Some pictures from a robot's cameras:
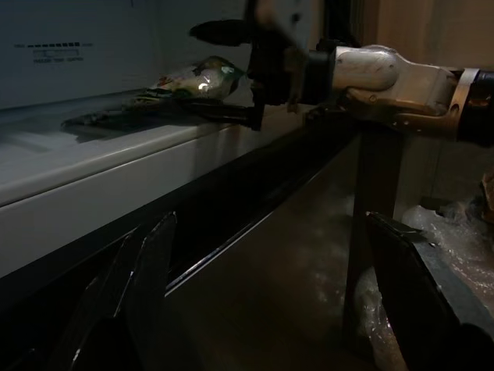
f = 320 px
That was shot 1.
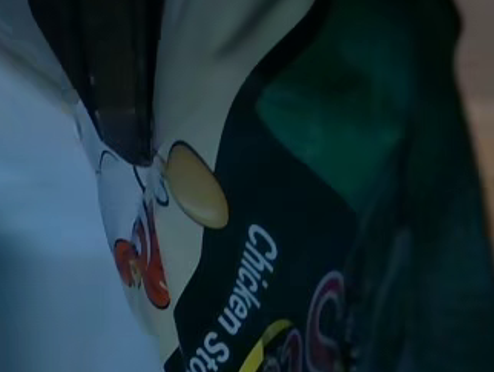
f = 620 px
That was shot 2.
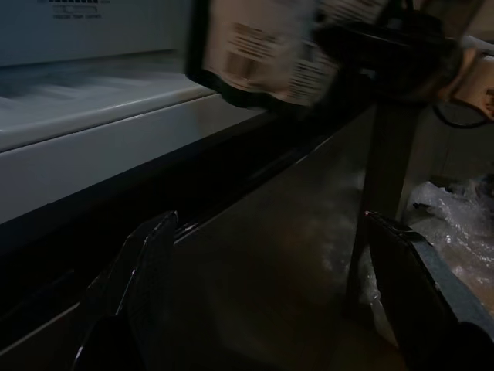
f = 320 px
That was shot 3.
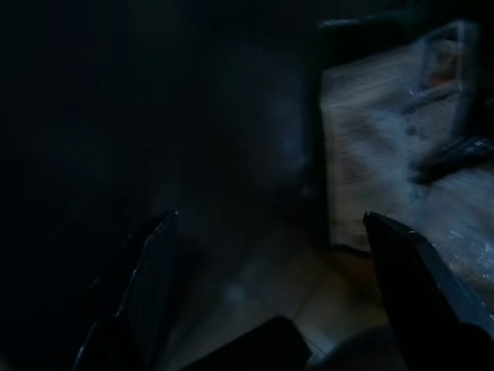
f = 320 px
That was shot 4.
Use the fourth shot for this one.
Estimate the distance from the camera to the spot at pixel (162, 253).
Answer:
About 0.093 m.
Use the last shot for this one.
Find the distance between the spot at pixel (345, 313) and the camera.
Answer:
Estimated at 0.909 m.
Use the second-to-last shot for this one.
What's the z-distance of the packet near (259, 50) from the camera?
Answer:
Its depth is about 0.207 m.
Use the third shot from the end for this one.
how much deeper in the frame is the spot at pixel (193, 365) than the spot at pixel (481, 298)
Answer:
The spot at pixel (193, 365) sits 0.035 m further back.
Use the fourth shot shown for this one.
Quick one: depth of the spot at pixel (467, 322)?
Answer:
Approximately 0.062 m.
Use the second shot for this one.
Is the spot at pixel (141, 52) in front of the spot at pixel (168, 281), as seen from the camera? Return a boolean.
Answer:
true
